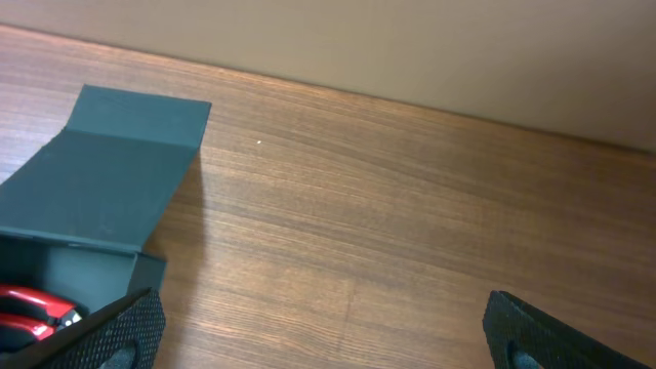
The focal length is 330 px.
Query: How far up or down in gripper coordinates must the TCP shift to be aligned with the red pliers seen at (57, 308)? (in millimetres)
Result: The TCP, moving up or down in the gripper frame to center on the red pliers seen at (57, 308), needs to go 225 mm down.
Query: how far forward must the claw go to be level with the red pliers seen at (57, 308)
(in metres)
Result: The fingertips would draw level with the red pliers seen at (57, 308) after a forward move of 0.220 m.
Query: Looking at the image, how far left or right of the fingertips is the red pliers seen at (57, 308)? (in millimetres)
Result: Relative to the jaws, the side-to-side position of the red pliers seen at (57, 308) is 318 mm to the left.
